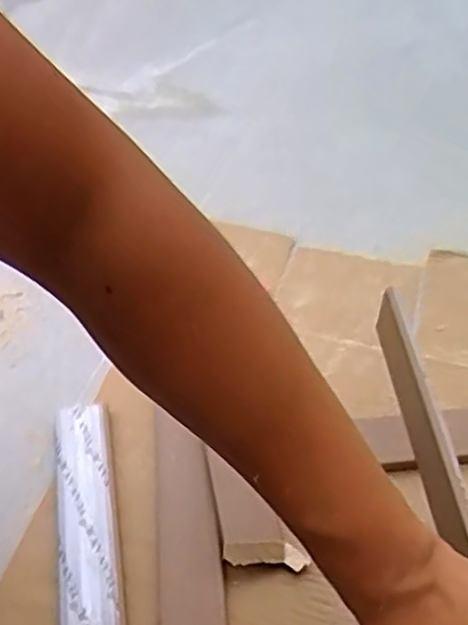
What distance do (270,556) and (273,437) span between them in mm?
220

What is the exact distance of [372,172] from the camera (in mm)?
1281

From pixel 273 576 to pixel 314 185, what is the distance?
3.354 ft

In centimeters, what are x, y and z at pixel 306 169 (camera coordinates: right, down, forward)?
(14.4, -28.2, 140.8)

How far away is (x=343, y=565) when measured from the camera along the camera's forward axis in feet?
1.11

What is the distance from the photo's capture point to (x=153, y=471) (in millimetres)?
587

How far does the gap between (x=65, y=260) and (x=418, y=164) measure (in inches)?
39.97

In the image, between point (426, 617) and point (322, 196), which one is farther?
point (322, 196)

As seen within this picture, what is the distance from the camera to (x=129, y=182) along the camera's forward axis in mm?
316

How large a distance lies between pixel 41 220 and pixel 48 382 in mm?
365

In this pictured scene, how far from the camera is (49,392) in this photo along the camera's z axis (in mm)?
638

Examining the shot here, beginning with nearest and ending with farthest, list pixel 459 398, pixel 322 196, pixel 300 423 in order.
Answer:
pixel 300 423 → pixel 459 398 → pixel 322 196

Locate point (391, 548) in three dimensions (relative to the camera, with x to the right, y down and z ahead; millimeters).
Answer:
(79, 118, 336)

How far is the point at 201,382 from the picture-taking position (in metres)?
0.33

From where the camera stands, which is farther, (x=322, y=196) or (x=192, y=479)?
(x=322, y=196)

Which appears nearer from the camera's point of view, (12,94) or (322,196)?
(12,94)

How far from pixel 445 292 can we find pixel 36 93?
527 mm

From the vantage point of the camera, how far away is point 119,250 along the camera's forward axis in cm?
31.8

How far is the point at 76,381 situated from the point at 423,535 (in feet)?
1.26

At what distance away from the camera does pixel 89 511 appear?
0.54m

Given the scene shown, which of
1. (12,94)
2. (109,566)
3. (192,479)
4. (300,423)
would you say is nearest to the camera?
(12,94)

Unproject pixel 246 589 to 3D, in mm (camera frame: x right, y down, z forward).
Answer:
(10, 215, 512)

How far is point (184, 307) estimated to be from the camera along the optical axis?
1.051 ft
